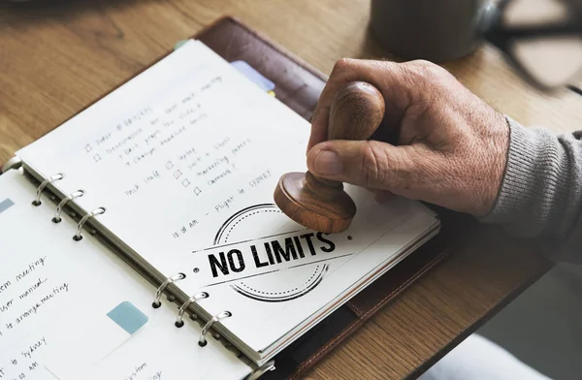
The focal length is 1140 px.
To fit around the wooden stamp at (327, 192), the fingers should spread 4cm.
The physical length of the wooden stamp at (327, 192) comes to roughly 9cm.
The span of the white page at (221, 198) along its longest direction is 19cm.
The range from the camera to the white page at (221, 198) is 68cm.
The width of the white page at (221, 198) is 12cm.
